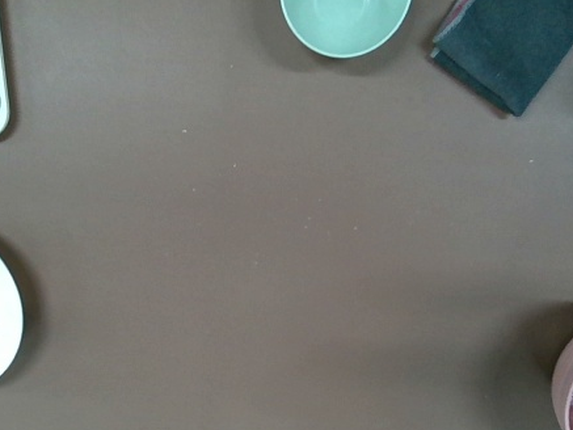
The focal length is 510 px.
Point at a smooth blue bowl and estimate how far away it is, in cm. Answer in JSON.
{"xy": [342, 11], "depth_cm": 50.0}
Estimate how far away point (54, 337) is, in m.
0.63
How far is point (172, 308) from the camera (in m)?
0.61
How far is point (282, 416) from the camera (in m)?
0.64
